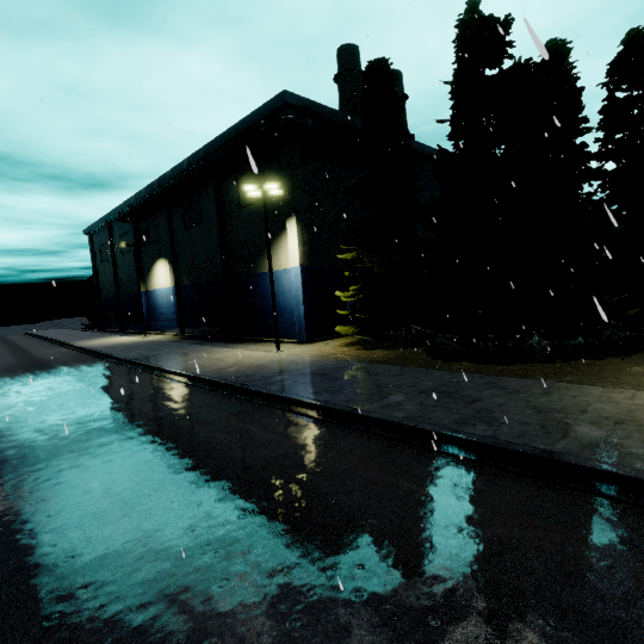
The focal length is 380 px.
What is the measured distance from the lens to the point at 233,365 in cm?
1915

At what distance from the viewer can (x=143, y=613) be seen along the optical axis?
4574mm

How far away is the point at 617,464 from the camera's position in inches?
245

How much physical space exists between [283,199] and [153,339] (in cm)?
2183

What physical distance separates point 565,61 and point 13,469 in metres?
23.6

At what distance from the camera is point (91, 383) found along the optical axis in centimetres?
1916

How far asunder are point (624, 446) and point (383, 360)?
1123 centimetres

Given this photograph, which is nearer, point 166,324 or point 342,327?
point 342,327

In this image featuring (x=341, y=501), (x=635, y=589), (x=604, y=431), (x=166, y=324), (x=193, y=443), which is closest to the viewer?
(x=635, y=589)

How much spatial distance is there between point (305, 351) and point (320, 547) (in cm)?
1744

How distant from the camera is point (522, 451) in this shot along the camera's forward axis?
277 inches

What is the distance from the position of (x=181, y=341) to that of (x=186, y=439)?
25938 millimetres

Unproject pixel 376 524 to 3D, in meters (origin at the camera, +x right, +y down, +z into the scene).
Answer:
(0.83, 3.08, 5.78)

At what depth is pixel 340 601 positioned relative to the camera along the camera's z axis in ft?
14.5

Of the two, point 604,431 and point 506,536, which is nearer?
point 506,536

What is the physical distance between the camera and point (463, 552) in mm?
4976

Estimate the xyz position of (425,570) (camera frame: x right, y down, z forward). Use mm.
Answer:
(1301, 3120, 4743)

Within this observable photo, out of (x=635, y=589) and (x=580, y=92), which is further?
(x=580, y=92)

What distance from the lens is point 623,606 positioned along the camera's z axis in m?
3.93

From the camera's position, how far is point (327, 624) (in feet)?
13.6

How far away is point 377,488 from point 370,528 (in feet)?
3.79

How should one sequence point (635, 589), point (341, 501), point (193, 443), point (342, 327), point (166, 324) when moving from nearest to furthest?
point (635, 589)
point (341, 501)
point (193, 443)
point (342, 327)
point (166, 324)

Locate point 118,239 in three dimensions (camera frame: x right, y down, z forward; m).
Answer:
(-27.28, -11.14, 52.58)
